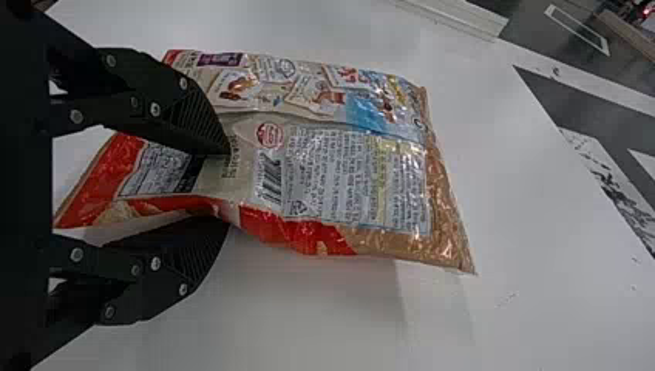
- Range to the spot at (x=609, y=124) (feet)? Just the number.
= 9.4
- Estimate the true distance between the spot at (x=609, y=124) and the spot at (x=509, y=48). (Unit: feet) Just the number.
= 3.6
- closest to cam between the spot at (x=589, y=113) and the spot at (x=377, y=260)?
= spot at (x=377, y=260)
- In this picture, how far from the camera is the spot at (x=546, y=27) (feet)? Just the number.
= 14.3
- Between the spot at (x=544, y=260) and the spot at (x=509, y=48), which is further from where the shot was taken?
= spot at (x=509, y=48)
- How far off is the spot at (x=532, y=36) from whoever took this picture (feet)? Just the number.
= 12.6
